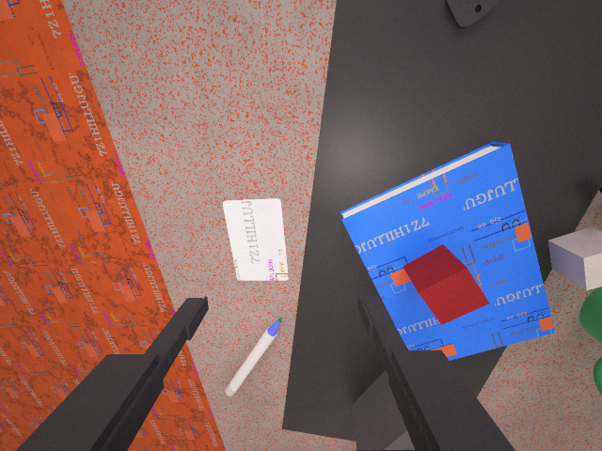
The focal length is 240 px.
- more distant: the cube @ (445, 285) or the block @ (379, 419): the block
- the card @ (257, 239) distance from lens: 23.3 centimetres
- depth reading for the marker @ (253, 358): 27.7 centimetres
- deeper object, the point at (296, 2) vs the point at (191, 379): the point at (191, 379)
